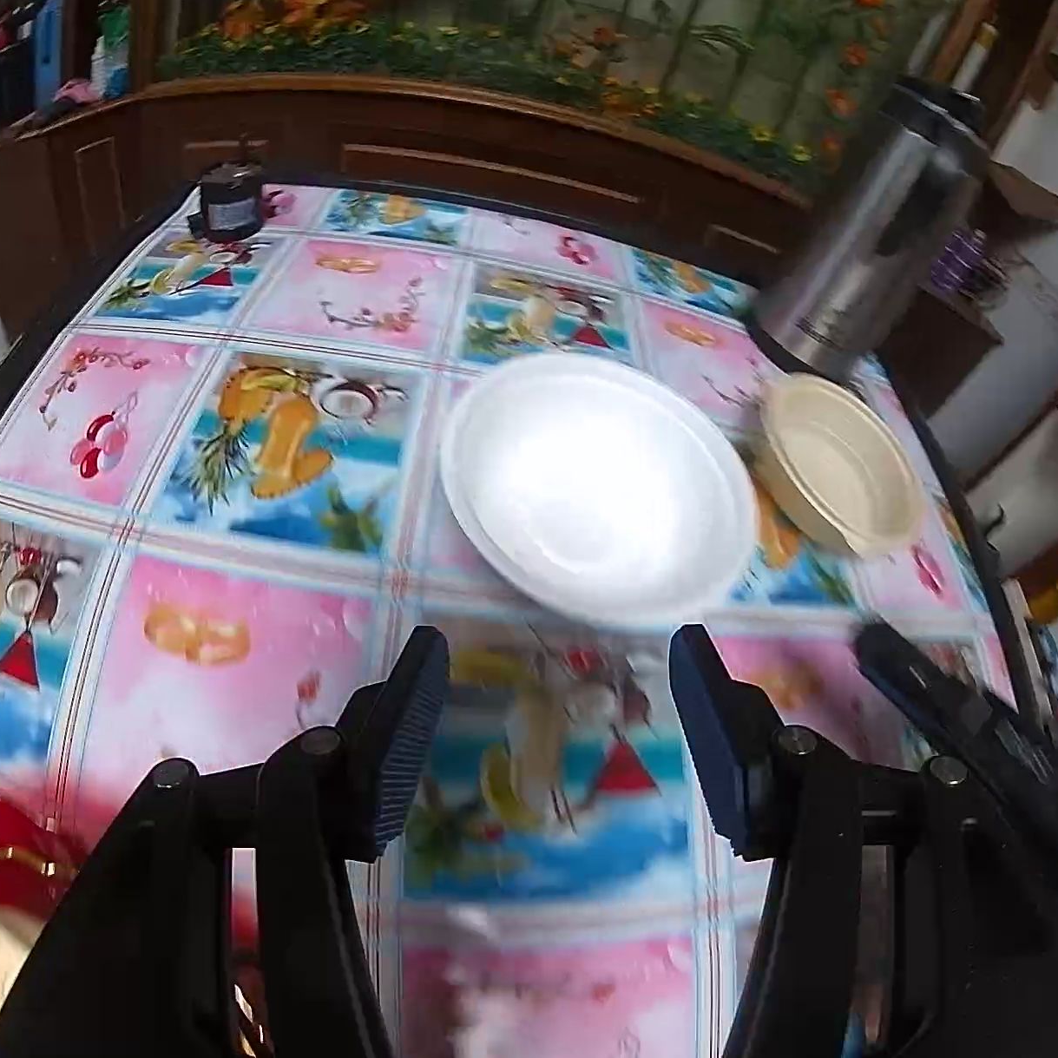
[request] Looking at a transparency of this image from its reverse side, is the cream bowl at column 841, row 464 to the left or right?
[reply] left
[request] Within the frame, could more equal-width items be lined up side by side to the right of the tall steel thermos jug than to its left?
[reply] no
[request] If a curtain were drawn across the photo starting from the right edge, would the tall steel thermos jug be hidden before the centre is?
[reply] yes
